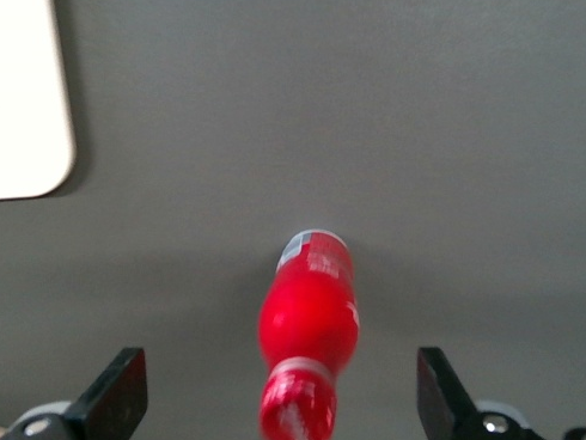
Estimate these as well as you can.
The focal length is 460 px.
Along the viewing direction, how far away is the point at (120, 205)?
319 mm
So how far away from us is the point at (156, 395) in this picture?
358 mm
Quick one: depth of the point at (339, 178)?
304 mm
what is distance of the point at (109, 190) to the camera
317 mm
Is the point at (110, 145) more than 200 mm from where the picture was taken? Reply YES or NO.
YES
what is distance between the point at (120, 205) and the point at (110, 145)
41 mm
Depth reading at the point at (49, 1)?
290 mm
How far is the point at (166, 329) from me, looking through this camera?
342 mm
